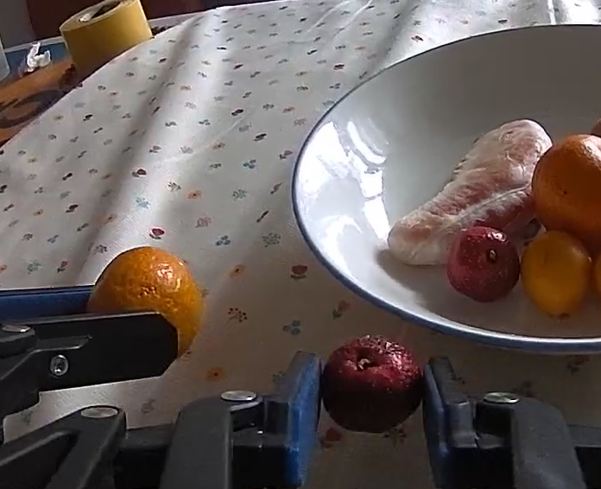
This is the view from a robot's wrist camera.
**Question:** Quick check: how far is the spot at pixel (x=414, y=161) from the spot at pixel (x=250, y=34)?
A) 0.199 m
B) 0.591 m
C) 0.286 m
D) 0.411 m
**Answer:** C) 0.286 m

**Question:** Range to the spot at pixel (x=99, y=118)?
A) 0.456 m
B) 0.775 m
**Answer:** A) 0.456 m

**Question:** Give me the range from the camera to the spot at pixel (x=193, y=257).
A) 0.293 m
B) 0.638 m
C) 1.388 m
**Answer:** A) 0.293 m

